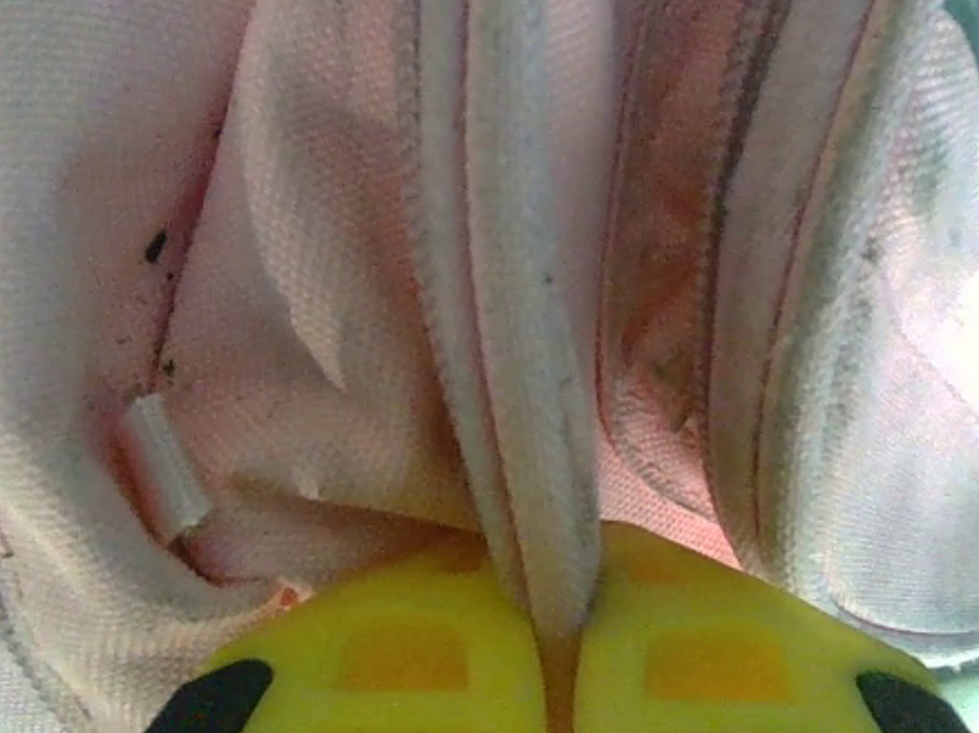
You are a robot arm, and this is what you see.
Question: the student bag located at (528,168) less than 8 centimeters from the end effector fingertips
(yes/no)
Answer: yes

